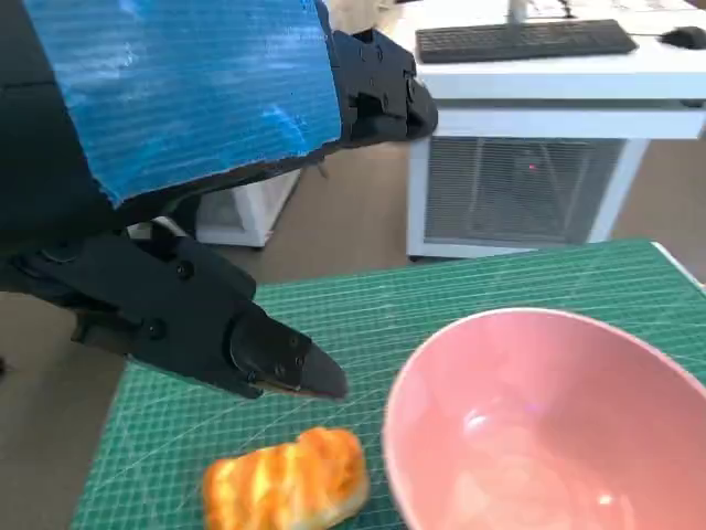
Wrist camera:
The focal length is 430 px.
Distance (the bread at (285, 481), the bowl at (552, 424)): 8.1 in
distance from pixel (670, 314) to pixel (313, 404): 14.6 in
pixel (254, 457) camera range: 12.0 in
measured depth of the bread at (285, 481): 11.4 in
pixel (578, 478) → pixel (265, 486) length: 8.8 in
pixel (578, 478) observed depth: 12.2 in
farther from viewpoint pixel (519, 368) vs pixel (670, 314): pixel (670, 314)
